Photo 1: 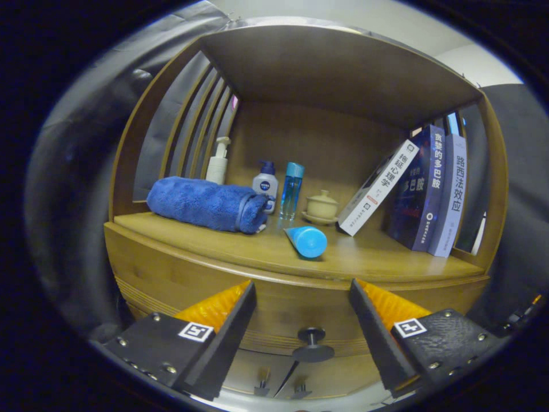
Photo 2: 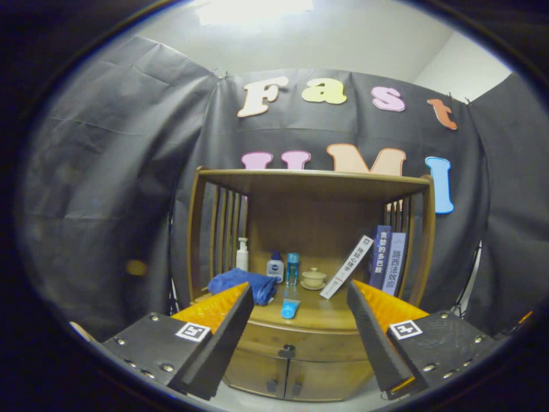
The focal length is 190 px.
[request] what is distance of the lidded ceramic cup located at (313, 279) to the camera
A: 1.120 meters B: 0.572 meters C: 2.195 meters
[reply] B
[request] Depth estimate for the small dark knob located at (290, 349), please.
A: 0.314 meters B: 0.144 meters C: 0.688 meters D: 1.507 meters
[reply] A
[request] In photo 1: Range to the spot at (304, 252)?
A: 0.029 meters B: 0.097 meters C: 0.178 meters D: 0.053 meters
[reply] C
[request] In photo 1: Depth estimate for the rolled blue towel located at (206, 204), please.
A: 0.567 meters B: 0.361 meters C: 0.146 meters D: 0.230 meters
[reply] D
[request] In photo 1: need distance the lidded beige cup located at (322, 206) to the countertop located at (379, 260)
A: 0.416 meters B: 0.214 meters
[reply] B
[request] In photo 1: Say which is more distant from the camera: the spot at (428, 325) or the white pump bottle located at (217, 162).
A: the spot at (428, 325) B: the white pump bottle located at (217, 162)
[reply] B
